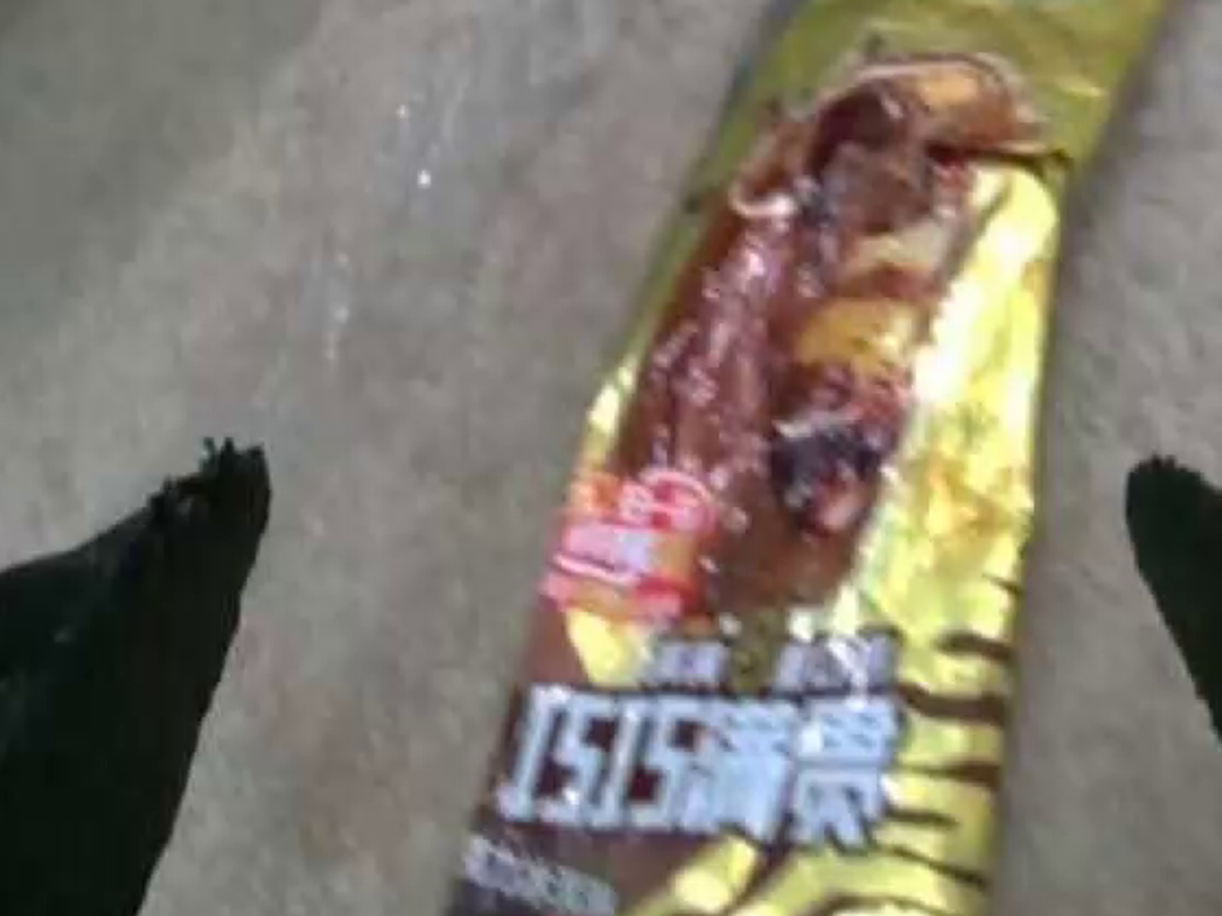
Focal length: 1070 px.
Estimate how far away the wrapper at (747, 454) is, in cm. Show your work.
True size ≈ 7.2 cm
Edges: (587, 422), (1035, 512)
Size in pixels = √((1035 − 587)² + (512 − 422)²) = 457 px
Depth = focal length × true size / size in pixels = 1070 × 7.2 / 457 = 16.9 cm
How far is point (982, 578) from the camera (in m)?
0.150
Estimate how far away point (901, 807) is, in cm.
14.2
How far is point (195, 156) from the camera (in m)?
0.254
